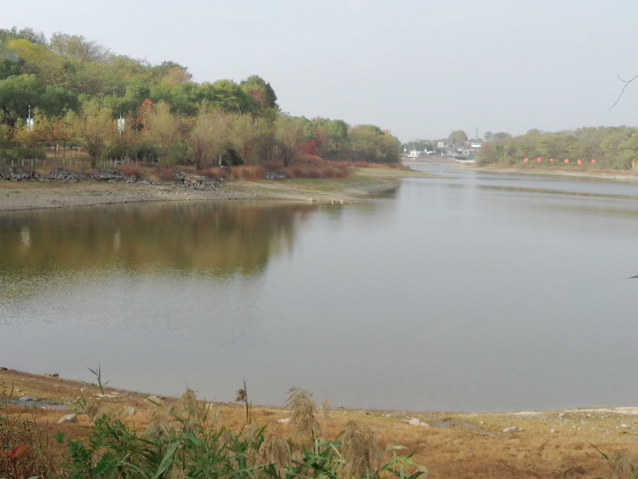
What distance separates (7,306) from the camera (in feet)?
46.1

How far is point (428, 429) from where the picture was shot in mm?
8314

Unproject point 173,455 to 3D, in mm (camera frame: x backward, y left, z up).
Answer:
(-2895, 577, -841)

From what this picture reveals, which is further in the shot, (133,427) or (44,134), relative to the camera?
(44,134)

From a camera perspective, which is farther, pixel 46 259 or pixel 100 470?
pixel 46 259

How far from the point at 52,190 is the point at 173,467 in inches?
1452

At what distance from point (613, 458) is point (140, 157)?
164ft

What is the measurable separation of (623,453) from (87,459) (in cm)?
220

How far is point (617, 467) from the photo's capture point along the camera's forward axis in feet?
10.4

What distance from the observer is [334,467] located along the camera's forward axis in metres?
3.08

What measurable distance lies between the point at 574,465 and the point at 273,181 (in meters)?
49.7

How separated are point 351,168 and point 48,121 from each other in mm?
38898

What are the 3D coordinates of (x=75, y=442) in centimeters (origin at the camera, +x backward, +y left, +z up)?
(-306, 103, -85)

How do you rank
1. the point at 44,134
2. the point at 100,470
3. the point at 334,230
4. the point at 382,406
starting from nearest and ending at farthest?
the point at 100,470 < the point at 382,406 < the point at 334,230 < the point at 44,134

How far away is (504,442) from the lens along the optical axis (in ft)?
26.0

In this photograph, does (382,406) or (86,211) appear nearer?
(382,406)

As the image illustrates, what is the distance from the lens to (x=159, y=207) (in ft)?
124

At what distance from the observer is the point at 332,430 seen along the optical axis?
23.1 feet

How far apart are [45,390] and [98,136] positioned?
127 ft

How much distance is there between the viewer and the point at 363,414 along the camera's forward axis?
913 cm

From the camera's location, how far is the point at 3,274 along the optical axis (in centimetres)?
1671

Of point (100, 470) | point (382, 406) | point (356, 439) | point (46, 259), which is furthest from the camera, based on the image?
point (46, 259)

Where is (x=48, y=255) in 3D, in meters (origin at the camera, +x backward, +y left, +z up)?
(-20.17, 7.67, -0.45)
